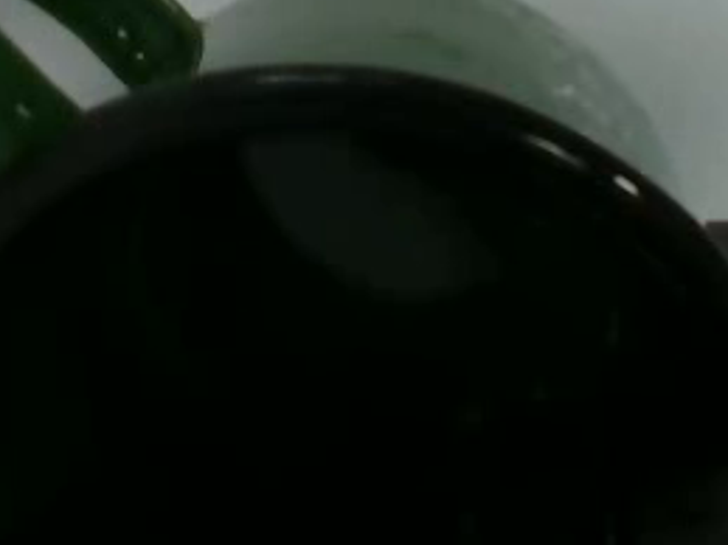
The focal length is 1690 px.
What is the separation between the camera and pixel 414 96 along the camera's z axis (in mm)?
141

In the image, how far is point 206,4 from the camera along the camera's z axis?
0.24 metres

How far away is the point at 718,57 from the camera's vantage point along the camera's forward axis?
0.756 ft

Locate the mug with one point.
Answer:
[445,29]

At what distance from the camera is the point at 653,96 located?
0.23 metres
